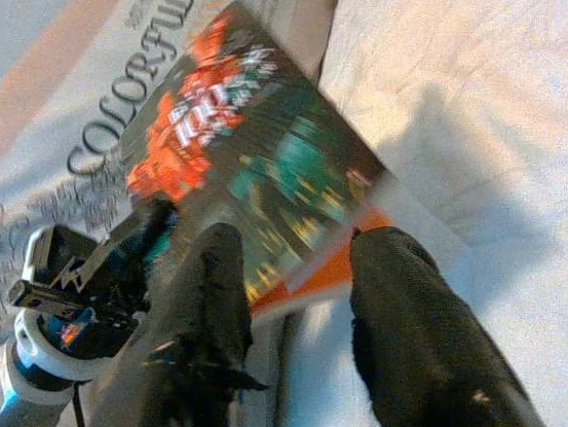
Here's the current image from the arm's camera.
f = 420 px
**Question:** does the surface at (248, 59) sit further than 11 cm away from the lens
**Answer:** yes

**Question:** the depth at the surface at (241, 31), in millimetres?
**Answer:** 263 mm

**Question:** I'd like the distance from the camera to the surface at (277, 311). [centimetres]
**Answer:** 19.6 cm

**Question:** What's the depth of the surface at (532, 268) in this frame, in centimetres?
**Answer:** 16.2 cm

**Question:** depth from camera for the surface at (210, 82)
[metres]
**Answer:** 0.269 m

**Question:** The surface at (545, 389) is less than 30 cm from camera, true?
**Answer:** yes

